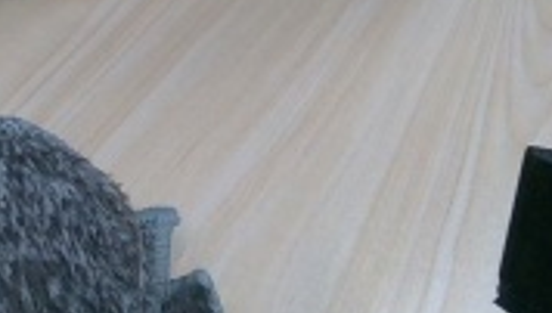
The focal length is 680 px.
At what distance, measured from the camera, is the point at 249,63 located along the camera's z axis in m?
0.26

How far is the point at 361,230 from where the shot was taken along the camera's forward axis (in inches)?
8.46

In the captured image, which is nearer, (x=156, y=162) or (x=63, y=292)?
(x=63, y=292)

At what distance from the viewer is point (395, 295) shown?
20.2cm

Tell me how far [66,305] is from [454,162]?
15.3 centimetres

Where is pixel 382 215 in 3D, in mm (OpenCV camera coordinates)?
(31, 18, 221)

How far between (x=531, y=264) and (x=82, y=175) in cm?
9.7

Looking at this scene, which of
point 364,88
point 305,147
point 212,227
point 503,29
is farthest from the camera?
point 503,29

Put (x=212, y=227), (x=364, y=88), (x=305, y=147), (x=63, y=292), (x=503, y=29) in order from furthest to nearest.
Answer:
(x=503, y=29), (x=364, y=88), (x=305, y=147), (x=212, y=227), (x=63, y=292)

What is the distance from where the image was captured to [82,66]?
9.16 inches

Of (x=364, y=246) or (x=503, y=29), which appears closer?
(x=364, y=246)

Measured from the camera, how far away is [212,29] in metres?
0.26

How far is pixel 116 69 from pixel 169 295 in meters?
0.10

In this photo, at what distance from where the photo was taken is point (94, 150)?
20.9 centimetres

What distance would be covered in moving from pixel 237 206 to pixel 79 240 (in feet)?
0.24

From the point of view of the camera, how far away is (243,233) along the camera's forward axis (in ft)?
0.66

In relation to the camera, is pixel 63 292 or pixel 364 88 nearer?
pixel 63 292

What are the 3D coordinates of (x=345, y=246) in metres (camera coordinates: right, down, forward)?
(0.019, 0.026, 0.209)

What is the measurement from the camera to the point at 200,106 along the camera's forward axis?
0.23 meters

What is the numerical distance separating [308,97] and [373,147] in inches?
1.15

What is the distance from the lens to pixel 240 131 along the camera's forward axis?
0.23 metres

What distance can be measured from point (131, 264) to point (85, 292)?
1.6cm

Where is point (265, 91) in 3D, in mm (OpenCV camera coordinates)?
(-5, -24, 247)
